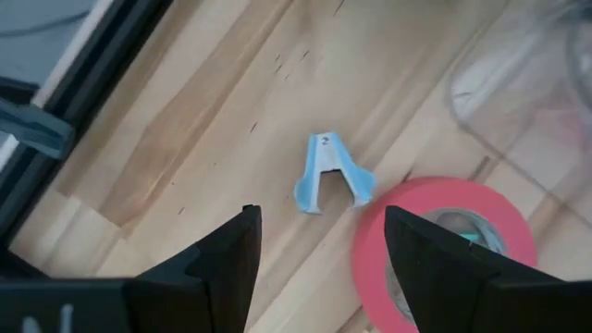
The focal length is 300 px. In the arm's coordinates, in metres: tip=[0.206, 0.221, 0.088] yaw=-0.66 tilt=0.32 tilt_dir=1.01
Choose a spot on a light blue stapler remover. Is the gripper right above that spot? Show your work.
Light blue stapler remover: at (326, 154)
Where the gripper would land: (319, 197)
Offset right in the image ≈ 0.004 m
Offset up in the image ≈ 0.026 m
Image right, in the arm's axes = (cos(yaw), sin(yaw)) = (cos(-0.66), sin(-0.66)) = (0.790, -0.613)
Image up, in the arm's axes = (-sin(yaw), cos(yaw)) = (0.613, 0.790)
Move = offset right × image right + offset up × image up = 0.004 × (0.790, -0.613) + 0.026 × (0.613, 0.790) = (0.019, 0.018) m
Target = tip + move = (0.206, 0.221) + (0.019, 0.018) = (0.225, 0.239) m
Length of the move = √(0.019² + 0.018²) = 0.026 m
Lined up (within 0.02 m)? 0.026 ≥ 0.02, so no
